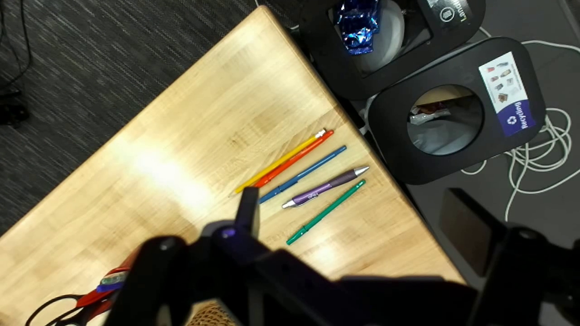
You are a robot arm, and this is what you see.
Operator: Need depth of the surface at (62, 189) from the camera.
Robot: approximately 0.53 m
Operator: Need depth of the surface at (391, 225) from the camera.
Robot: approximately 0.49 m
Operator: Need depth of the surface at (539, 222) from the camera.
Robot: approximately 1.53 m
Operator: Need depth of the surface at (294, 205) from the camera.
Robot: approximately 0.48 m
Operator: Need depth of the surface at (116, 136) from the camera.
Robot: approximately 0.49 m
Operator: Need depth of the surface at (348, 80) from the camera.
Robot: approximately 0.87 m
